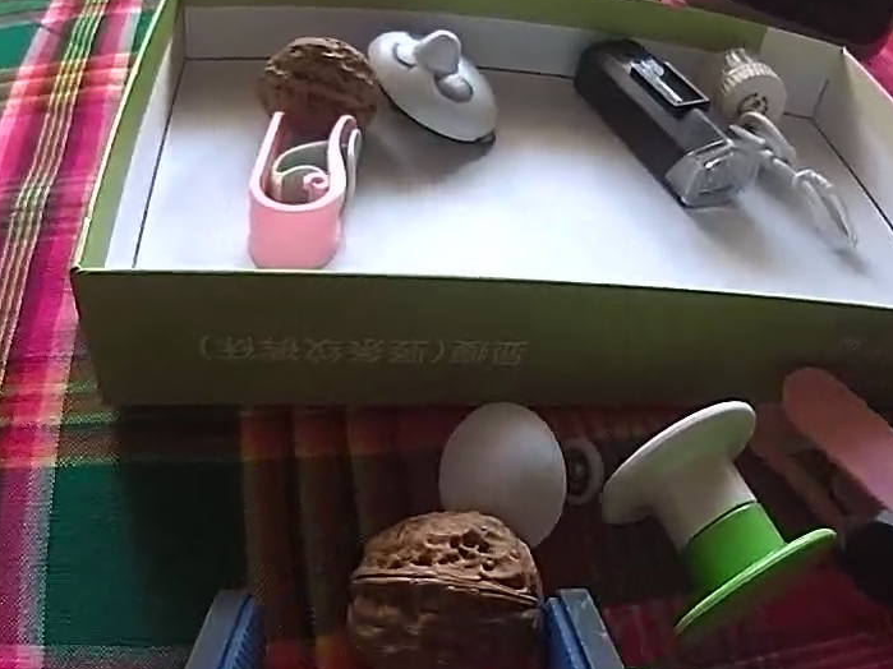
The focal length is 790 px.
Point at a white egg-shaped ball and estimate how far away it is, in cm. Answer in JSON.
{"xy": [500, 461], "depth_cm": 12.8}
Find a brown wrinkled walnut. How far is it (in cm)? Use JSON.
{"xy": [443, 612], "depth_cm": 11.2}
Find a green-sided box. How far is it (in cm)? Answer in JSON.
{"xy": [585, 312], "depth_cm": 13.6}
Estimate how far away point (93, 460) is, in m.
0.14
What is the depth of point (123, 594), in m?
0.13
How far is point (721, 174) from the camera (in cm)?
20.5
